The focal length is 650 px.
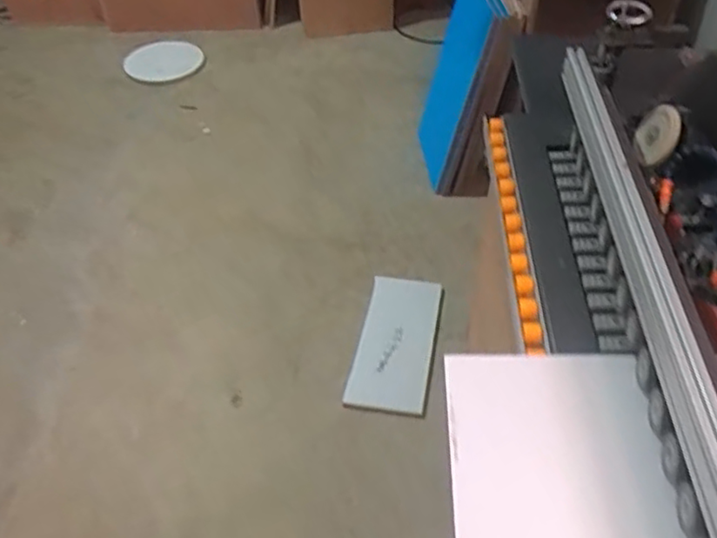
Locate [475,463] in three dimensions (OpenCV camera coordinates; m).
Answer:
(0.133, 0.221, 0.726)

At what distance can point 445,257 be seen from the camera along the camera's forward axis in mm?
2035

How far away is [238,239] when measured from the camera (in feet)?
6.45

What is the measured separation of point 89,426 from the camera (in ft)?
5.39

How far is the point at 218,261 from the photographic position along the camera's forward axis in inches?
74.75

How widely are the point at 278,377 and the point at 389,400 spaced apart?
298 mm

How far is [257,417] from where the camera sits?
1654 mm

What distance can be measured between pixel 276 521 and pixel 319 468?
15.3 centimetres

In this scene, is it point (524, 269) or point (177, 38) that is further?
point (177, 38)

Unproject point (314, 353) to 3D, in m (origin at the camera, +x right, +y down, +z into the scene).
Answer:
(-0.117, 0.229, 1.753)

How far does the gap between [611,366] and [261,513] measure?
1.01 metres

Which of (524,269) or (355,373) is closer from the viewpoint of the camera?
(524,269)

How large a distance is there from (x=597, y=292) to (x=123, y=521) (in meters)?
1.21

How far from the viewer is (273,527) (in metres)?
1.50

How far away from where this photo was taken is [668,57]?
1025 millimetres

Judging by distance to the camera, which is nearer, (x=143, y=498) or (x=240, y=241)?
(x=143, y=498)

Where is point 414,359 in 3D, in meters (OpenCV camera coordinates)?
(0.149, 0.240, 1.701)

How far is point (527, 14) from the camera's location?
172.3 cm

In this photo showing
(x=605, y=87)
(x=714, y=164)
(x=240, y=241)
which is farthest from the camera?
(x=240, y=241)

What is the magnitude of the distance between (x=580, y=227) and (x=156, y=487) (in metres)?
1.17

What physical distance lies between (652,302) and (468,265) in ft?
3.88

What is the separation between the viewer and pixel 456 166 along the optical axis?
2.09 m

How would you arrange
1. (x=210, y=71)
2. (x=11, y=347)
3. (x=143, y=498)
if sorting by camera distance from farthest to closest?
(x=210, y=71) > (x=11, y=347) > (x=143, y=498)
